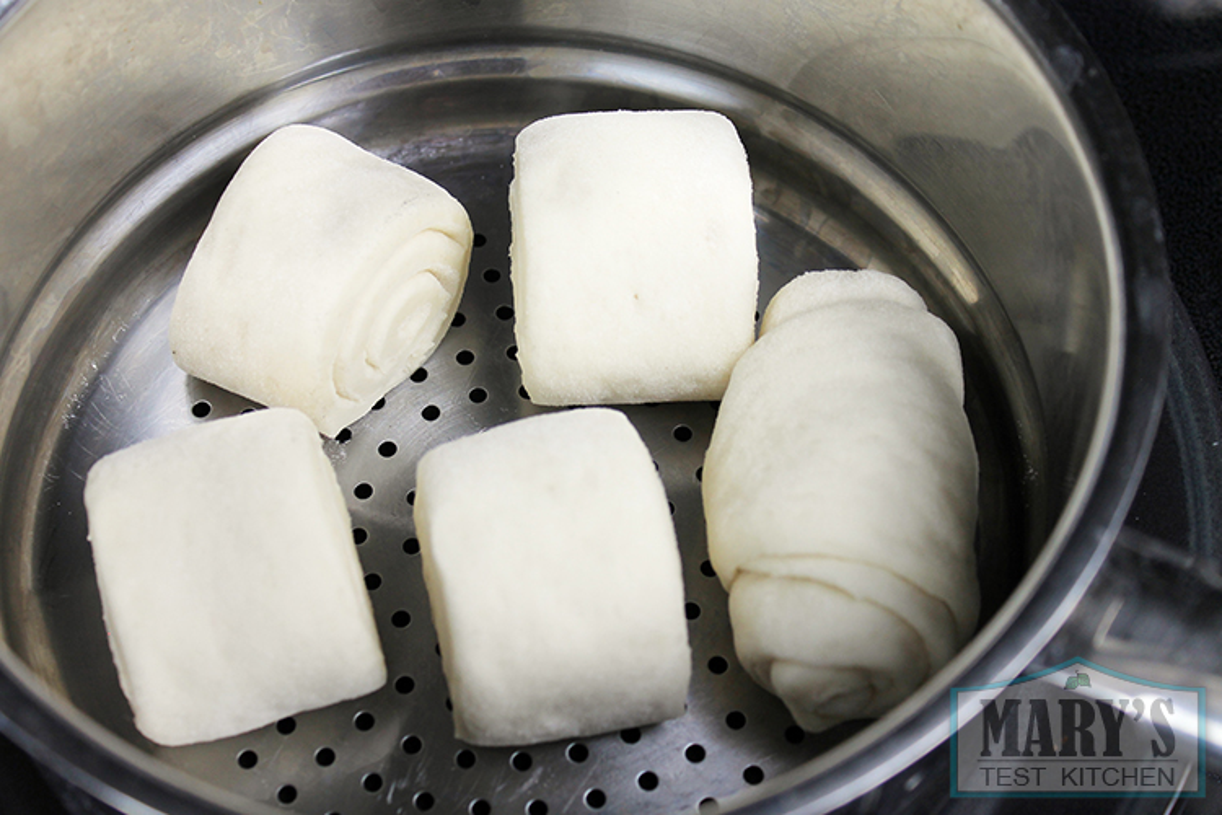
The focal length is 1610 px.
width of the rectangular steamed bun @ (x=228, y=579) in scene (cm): 4.8
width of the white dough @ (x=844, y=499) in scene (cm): 5.2
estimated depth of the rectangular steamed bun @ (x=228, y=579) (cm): 30.2
